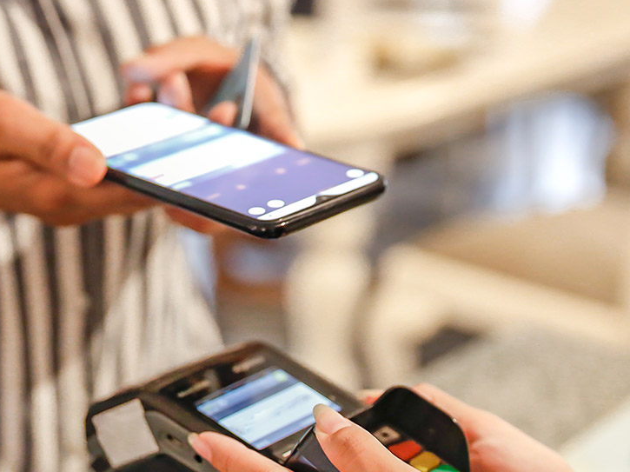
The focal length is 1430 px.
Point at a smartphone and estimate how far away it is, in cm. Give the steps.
Position in the image: (225, 171)
Opposite edges: (72, 128), (375, 196)
Size in the image = √((375 - 72)² + (196 - 128)²) = 311 px
Actual size ≈ 13.1 cm
Distance = focal length × actual size / size in the image = 1430 × 13.1 / 311 = 60.2 cm
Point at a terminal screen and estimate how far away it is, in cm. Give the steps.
Position in the image: (263, 407)
Opposite edges: (199, 412), (338, 403)
Size in the image = √((338 - 199)² + (412 - 403)²) = 139 px
Actual size ≈ 5.8 cm
Distance = focal length × actual size / size in the image = 1430 × 5.8 / 139 = 59.7 cm
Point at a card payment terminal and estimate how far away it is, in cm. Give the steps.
Position in the image: (261, 423)
Opposite edges: (86, 436), (465, 439)
Size in the image = √((465 - 86)² + (439 - 436)²) = 379 px
Actual size ≈ 15.5 cm
Distance = focal length × actual size / size in the image = 1430 × 15.5 / 379 = 58.5 cm
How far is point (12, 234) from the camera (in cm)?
68.2
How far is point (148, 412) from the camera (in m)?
0.582
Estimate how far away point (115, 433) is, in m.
0.590
